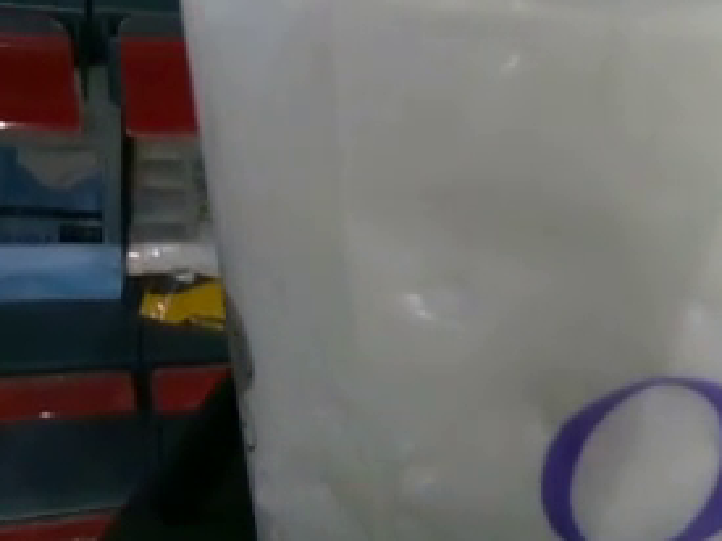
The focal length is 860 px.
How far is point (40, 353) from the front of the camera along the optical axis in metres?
0.714

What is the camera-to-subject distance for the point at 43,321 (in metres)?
0.720

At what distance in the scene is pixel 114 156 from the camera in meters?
0.738

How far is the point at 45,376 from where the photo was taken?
2.339ft

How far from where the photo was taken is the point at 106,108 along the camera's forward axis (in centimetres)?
36.5

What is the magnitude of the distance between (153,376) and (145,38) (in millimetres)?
427

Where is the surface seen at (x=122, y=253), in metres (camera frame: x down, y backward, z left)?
(-0.012, -0.712, 0.178)

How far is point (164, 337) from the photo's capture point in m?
0.734

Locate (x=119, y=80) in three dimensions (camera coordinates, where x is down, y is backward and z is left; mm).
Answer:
(-72, -357, 89)

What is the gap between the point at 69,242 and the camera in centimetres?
70.5

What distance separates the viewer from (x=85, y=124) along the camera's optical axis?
0.367 m

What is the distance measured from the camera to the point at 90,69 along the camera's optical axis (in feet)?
1.166

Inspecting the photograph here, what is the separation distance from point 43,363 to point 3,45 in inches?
16.37

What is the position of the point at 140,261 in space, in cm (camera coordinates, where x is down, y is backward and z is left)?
(-0.6, -71.5, 16.6)
